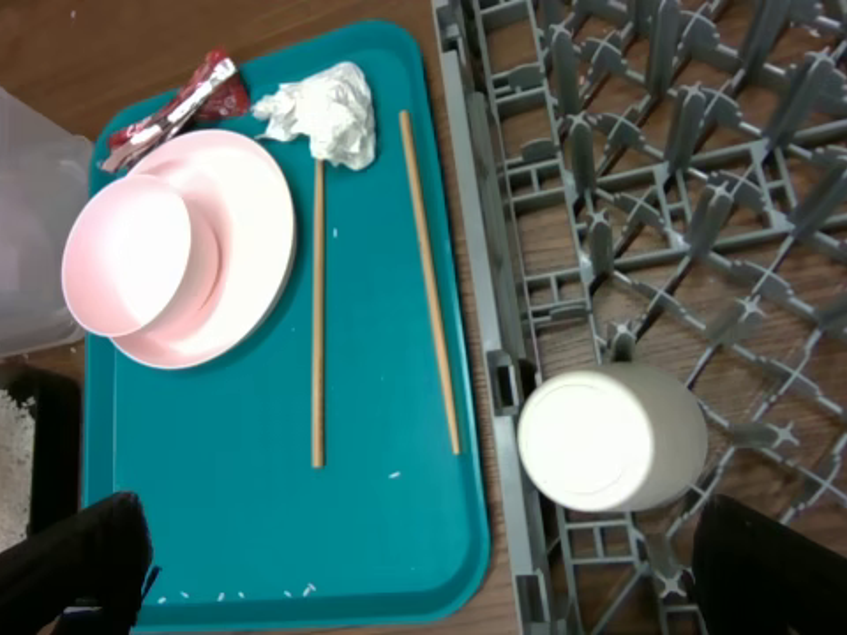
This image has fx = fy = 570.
If someone accidentally deleted half the image and the white cup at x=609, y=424 vanished, which half went, left or right?
right
Which arrow key, left or right, moves a cursor on this image from the white cup toward the white tissue?
left
Scrolling through this picture from its upper end, which of the white cup or the white tissue do you come across first?
the white tissue
